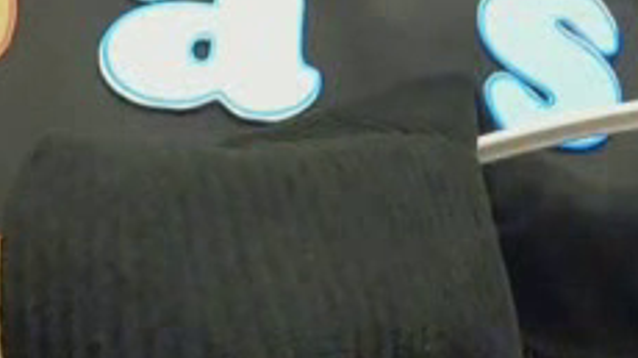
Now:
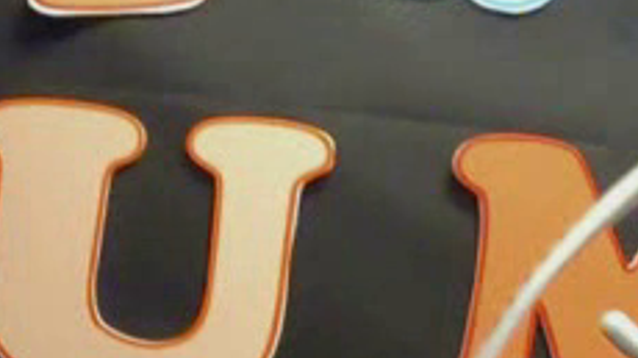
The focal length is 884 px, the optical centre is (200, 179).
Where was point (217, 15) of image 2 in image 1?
out of view
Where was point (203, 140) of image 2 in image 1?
out of view
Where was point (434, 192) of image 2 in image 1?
hidden
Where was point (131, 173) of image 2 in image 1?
out of view
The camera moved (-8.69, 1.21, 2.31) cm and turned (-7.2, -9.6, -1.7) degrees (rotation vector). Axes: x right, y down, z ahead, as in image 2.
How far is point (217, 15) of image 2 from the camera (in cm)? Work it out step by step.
Same point in image 1: out of view, so can't triangulate
Depth ≈ 81.3 cm
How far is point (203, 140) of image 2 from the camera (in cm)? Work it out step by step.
Same point in image 1: out of view, so can't triangulate
Depth ≈ 78.0 cm
